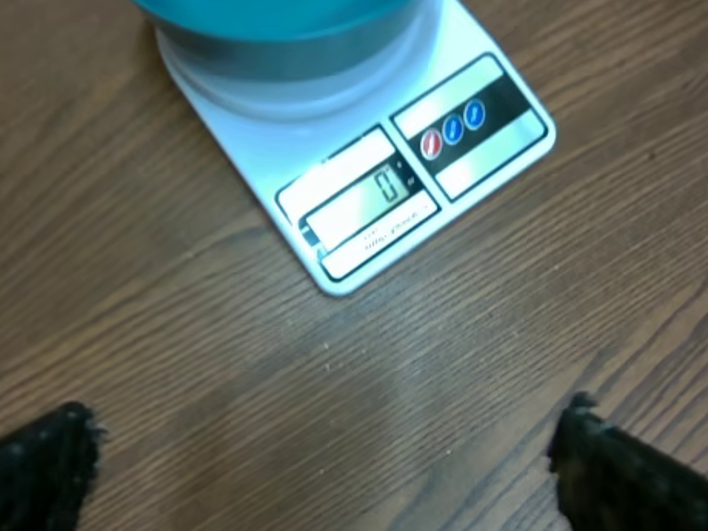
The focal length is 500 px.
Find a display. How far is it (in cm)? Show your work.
Position in the image: (379, 191)
Edges: (316, 234), (400, 177)
Span in the image = sqrt((400 - 316)^2 + (234 - 177)^2) = 102 px
True span: about 5.2 cm
Depth = focal length * true span / span in the image = 500 * 5.2 / 102 = 25.5 cm
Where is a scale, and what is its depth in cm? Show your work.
Position in the image: (371, 148)
Edges: (241, 173), (468, 14)
Span in the image = sqrt((468 - 241)^2 + (173 - 14)^2) = 277 px
True span: about 15.0 cm
Depth = focal length * true span / span in the image = 500 * 15.0 / 277 = 27.1 cm
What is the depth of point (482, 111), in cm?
26.2
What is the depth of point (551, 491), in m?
0.244
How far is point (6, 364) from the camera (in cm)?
26.1
